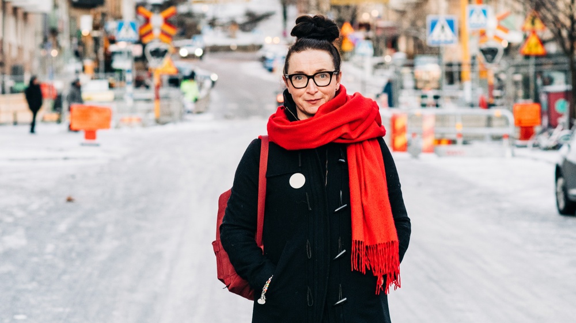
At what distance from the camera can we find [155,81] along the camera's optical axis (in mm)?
30828

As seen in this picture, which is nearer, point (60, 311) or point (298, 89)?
point (298, 89)

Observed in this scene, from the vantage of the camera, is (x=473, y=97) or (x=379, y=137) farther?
(x=473, y=97)

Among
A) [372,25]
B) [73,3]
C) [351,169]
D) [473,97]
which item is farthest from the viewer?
[372,25]

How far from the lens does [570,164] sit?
11.2 meters

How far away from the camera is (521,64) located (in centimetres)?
2409

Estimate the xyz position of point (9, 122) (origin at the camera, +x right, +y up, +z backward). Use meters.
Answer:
(-9.98, 1.39, -33.31)

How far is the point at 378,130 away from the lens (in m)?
3.12

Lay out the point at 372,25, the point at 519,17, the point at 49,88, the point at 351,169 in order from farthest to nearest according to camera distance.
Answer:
the point at 372,25
the point at 519,17
the point at 49,88
the point at 351,169

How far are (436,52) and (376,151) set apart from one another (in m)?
59.7

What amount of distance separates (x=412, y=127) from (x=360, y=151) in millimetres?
17127

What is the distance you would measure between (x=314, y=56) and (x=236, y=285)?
0.82 meters

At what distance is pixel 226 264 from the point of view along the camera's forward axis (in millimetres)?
3211

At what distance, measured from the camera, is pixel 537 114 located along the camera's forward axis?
2170cm

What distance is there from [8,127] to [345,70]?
3583 cm

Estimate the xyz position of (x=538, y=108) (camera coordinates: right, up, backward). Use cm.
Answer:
(579, 122, -2148)

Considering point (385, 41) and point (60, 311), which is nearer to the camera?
point (60, 311)

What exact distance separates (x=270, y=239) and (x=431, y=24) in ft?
64.1

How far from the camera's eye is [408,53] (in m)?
70.1

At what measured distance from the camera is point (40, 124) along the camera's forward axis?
3341 centimetres

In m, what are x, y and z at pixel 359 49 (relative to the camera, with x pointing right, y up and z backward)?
(3.05, 4.83, -39.84)

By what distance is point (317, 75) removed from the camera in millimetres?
3104

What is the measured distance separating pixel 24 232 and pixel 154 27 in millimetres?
18750
